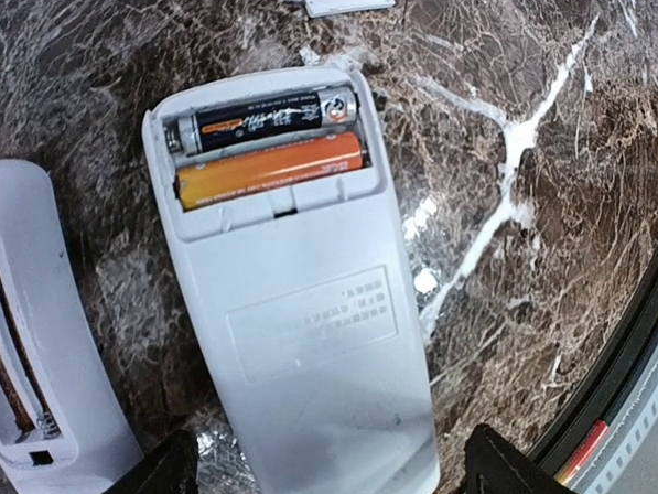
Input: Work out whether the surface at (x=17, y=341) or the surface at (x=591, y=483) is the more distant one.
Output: surface at (x=591, y=483)
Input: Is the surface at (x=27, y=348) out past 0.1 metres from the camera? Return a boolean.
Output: false
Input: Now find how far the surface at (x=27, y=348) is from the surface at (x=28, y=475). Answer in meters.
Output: 0.037
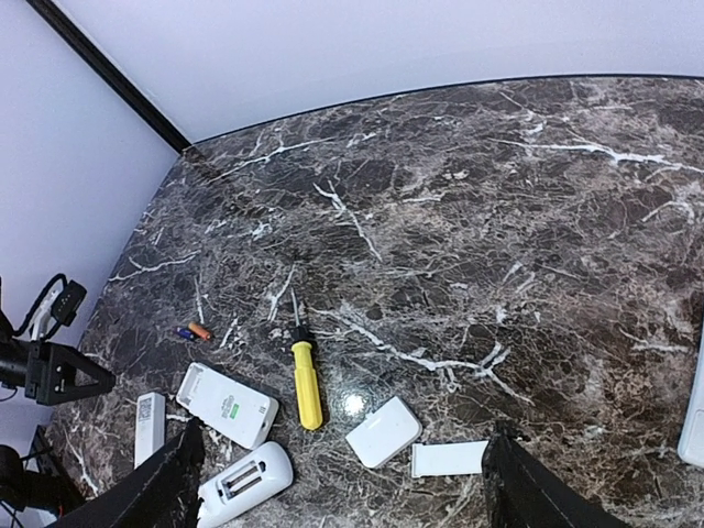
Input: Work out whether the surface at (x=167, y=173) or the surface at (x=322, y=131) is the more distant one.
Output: surface at (x=167, y=173)
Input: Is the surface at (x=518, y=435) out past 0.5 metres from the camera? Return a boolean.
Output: false
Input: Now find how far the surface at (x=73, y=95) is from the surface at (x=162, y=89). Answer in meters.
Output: 0.201
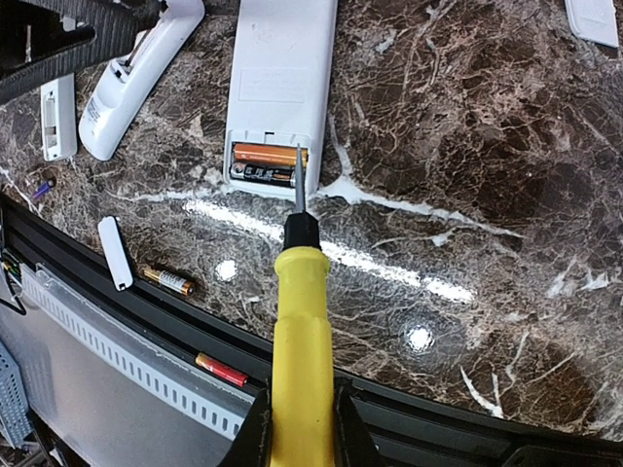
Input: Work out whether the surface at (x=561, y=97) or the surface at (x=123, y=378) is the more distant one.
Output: surface at (x=123, y=378)
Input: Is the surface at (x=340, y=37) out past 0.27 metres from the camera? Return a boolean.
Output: false
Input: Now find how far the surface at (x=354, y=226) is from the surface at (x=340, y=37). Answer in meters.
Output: 0.105
